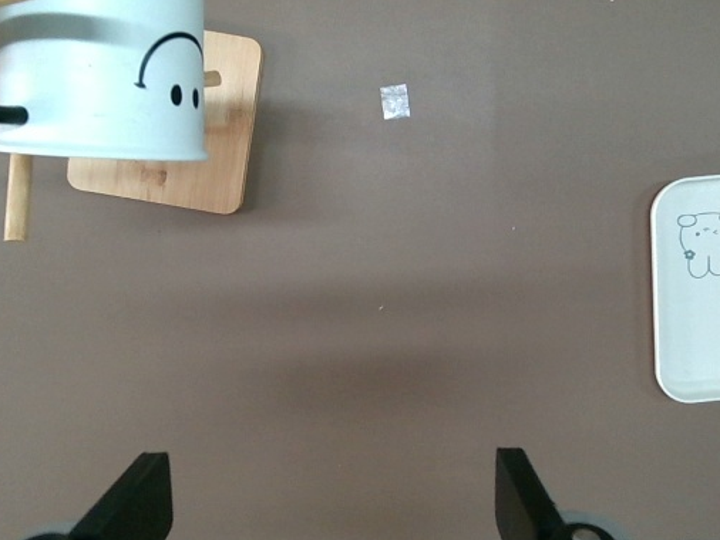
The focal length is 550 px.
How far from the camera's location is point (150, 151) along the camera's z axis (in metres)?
0.239

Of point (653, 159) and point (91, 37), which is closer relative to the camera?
point (91, 37)

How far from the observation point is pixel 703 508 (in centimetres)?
55.5

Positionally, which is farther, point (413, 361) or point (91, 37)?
point (413, 361)

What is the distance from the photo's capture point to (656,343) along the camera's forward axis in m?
0.525

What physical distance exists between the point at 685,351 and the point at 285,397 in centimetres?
39.1

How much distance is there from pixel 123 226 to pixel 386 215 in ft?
0.808

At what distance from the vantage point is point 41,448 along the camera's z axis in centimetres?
55.1

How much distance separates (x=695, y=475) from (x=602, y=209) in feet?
0.947

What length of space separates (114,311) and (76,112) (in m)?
0.345

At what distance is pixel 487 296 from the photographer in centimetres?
52.4

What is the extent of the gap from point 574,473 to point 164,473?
50.4cm

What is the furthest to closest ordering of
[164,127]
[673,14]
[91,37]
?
1. [673,14]
2. [164,127]
3. [91,37]

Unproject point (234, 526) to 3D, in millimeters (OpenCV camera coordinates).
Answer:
(-127, 258, 562)

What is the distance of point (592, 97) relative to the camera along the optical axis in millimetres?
496

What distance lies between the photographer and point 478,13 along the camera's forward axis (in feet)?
1.595

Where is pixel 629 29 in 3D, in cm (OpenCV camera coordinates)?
(24.5, -21.9, 48.7)

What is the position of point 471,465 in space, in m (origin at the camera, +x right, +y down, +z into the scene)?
(0.111, 0.194, 0.550)

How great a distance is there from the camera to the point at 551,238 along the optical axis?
1.691ft

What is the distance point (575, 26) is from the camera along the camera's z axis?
48.7 cm

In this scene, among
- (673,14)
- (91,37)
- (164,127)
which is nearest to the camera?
(91,37)

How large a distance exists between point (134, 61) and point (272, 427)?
1.310ft

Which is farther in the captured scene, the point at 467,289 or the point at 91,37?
the point at 467,289
